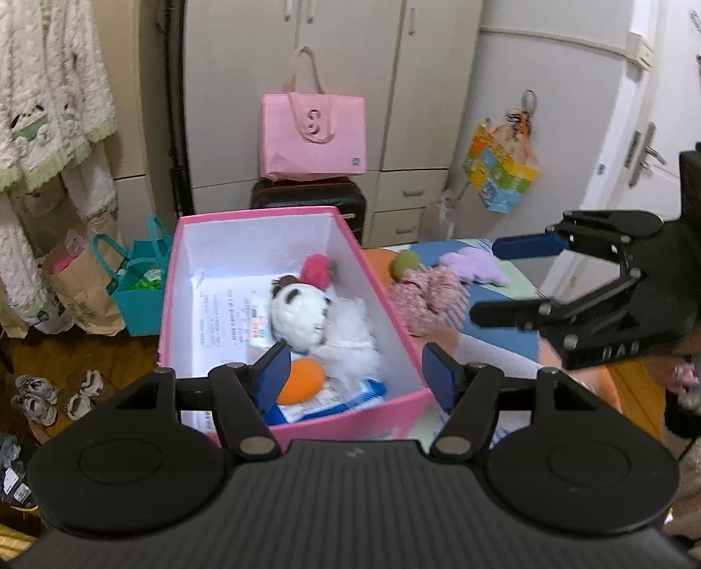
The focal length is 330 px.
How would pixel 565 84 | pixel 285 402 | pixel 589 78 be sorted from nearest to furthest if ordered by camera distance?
pixel 285 402
pixel 589 78
pixel 565 84

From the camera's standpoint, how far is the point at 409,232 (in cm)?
153.7

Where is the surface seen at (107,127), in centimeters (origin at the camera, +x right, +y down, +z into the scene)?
(-72.9, -45.8, 71.2)

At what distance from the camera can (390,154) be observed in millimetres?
1218

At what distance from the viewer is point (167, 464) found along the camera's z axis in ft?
0.165

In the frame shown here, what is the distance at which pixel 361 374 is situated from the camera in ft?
1.076

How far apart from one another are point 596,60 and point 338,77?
0.823 meters

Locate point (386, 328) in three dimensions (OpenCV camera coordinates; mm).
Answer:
(35, 43, 318)

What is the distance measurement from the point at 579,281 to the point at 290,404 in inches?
44.24

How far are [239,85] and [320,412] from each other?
0.958 metres

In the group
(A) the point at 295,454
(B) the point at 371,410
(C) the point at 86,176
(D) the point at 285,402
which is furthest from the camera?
(C) the point at 86,176

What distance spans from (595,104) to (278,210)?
909 mm

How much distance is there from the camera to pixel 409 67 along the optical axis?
0.995 metres

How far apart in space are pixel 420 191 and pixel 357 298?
1.164 m

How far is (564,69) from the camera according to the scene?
700 mm

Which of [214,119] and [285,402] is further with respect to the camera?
[214,119]

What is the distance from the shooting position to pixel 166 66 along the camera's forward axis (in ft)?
2.946

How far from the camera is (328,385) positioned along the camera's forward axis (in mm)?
332

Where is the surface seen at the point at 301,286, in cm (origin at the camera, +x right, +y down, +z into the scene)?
(-5.4, 0.3, 36.8)

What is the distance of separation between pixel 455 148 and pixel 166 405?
4.862 feet

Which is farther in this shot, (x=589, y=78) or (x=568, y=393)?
(x=589, y=78)

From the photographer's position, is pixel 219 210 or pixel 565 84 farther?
pixel 219 210

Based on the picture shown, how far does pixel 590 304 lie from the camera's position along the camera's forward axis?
5.54 inches
